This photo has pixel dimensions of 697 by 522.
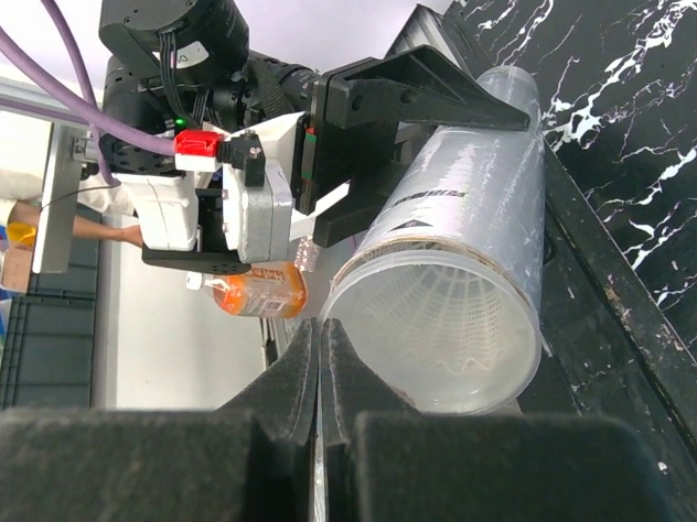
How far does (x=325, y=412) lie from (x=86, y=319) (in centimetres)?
239.2

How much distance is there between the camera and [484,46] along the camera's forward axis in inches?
22.43

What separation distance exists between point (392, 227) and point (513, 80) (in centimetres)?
23.7

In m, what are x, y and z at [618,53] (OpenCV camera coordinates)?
(0.237, -0.183, 0.428)

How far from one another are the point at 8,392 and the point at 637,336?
2159 mm

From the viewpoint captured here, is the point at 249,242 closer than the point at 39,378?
Yes

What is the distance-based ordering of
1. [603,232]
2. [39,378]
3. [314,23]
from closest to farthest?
[603,232], [314,23], [39,378]

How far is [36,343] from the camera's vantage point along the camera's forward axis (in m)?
1.957

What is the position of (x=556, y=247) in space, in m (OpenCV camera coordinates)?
(0.196, -0.013, 0.459)

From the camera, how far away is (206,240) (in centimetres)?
53.3

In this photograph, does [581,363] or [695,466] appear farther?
[581,363]

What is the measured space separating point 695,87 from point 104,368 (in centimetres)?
228.8

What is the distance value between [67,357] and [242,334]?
0.884 meters

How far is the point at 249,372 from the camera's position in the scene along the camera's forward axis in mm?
2501

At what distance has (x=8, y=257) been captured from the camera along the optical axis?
212.9 centimetres

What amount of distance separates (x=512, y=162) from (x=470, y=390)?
0.114m

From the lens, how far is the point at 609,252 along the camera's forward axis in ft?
1.364

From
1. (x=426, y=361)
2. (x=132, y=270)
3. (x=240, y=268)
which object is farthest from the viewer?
(x=132, y=270)

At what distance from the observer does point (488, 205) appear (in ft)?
0.582

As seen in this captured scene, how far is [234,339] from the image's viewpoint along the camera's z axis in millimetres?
2568

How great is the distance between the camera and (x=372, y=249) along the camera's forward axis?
0.154m

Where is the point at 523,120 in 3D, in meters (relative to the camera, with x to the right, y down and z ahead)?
(0.099, -0.080, 0.274)

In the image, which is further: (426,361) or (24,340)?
(24,340)
